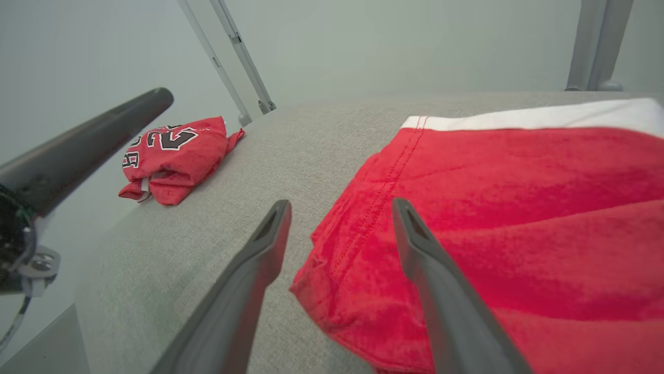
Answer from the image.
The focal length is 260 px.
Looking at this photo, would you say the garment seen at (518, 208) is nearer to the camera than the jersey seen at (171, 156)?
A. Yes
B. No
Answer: A.
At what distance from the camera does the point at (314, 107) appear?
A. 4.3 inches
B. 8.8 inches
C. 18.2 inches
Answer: C.
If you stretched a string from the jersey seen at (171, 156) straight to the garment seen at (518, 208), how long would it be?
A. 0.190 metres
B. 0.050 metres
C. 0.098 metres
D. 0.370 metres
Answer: D.
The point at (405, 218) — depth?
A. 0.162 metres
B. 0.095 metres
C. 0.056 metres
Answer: B.
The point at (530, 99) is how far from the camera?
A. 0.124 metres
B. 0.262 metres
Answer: B.
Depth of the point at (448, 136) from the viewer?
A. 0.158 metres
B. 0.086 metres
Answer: A.
